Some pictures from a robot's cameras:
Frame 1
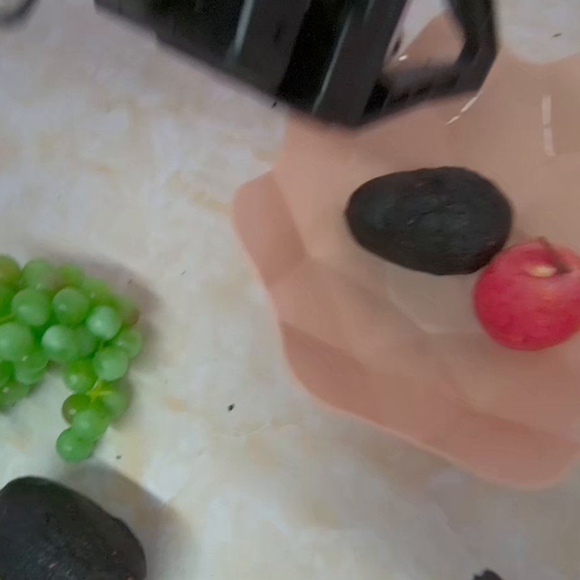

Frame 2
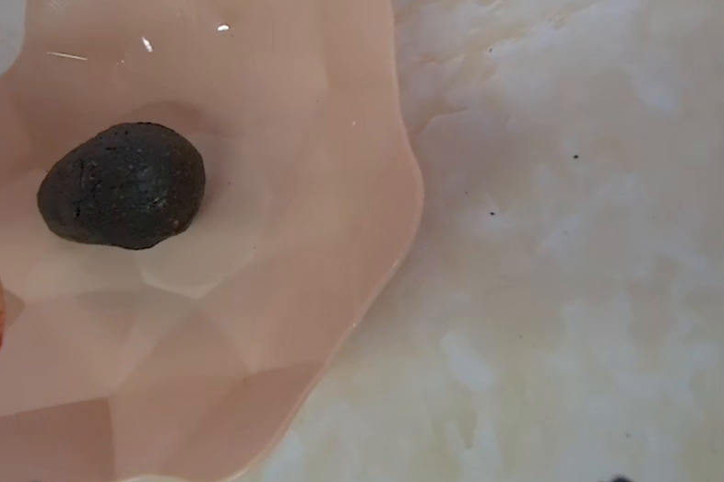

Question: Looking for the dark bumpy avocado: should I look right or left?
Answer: Left

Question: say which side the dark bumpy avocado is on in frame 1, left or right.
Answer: Right

